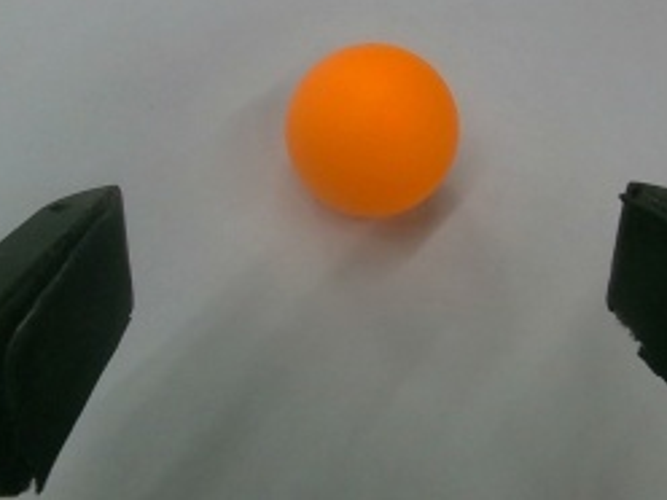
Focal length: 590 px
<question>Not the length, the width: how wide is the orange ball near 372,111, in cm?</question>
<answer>About 3.7 centimeters.</answer>
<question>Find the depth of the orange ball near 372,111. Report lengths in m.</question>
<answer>About 0.120 meters.</answer>
